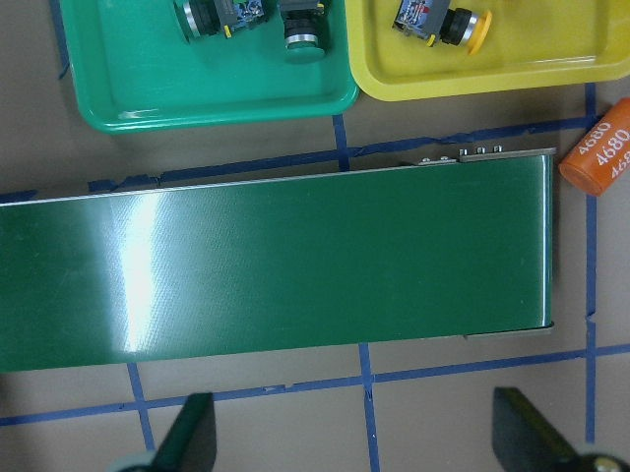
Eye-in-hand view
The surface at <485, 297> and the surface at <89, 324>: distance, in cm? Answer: 34.6
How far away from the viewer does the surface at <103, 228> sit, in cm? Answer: 38.3
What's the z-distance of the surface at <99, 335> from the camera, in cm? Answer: 40.2
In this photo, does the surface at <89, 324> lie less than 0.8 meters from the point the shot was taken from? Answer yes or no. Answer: yes
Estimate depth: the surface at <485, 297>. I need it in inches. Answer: 15.5
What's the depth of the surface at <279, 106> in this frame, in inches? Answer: 16.2
